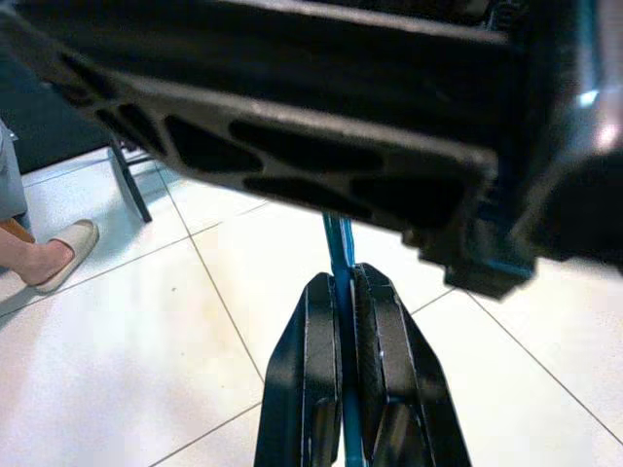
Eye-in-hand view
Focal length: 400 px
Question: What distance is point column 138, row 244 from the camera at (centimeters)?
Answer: 110 cm.

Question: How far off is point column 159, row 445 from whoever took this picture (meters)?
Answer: 0.78 m.

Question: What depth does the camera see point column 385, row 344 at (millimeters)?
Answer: 72 mm.

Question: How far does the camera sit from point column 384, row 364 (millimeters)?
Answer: 69 mm.

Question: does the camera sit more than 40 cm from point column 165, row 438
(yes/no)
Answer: Yes.

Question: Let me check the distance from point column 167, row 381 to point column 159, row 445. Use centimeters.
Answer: 12 cm.

